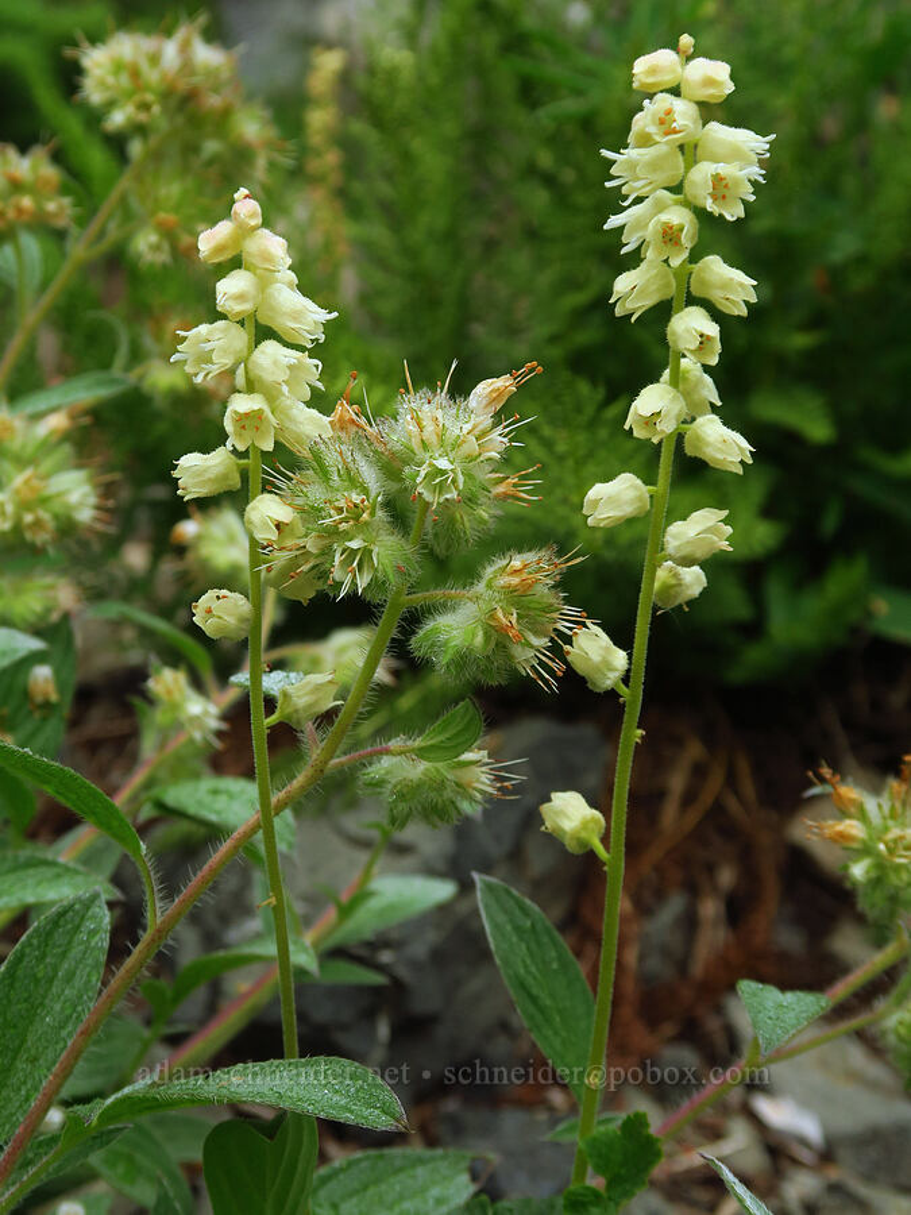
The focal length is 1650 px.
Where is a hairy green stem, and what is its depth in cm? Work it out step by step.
Location: (620, 786)
Opposite edges: (579, 1184), (680, 266)
Size in the image = √((680 − 579)² + (1184 − 266)²) = 924 px
Actual size ≈ 10.9 cm
Depth = focal length × actual size / size in the image = 1650 × 10.9 / 924 = 19.5 cm
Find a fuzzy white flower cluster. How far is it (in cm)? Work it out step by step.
Location: (668, 273)
Opposite edges: (672, 605), (684, 34)
Size in the image = √((684 − 672)² + (605 − 34)²) = 571 px
Actual size ≈ 6.4 cm
Depth = focal length × actual size / size in the image = 1650 × 6.4 / 571 = 18.5 cm
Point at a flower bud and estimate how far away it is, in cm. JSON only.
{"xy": [293, 315], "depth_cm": 18.1}
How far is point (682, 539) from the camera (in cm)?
18.9
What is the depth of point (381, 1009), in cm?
28.7
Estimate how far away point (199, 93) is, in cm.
28.5
